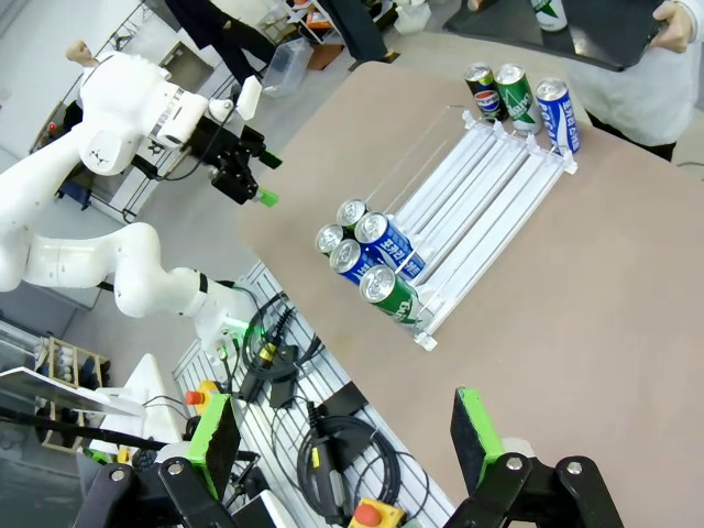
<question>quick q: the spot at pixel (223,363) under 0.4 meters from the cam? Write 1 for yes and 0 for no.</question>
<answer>0</answer>
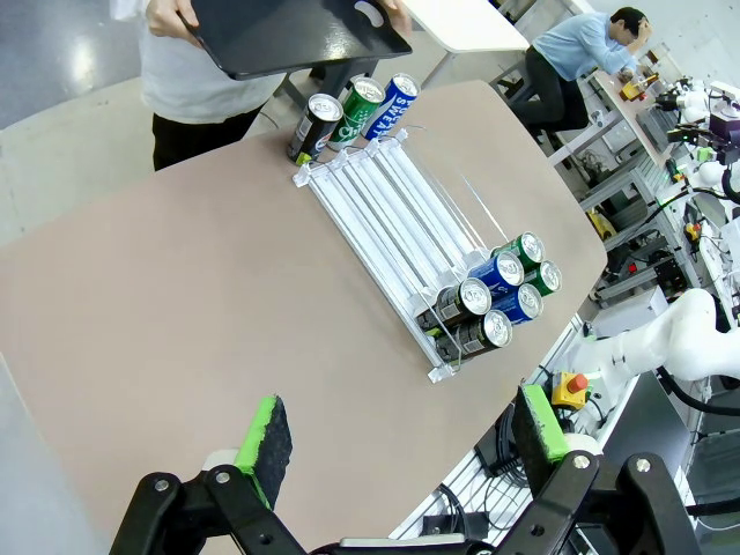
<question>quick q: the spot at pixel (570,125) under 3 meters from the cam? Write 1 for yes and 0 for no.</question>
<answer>1</answer>
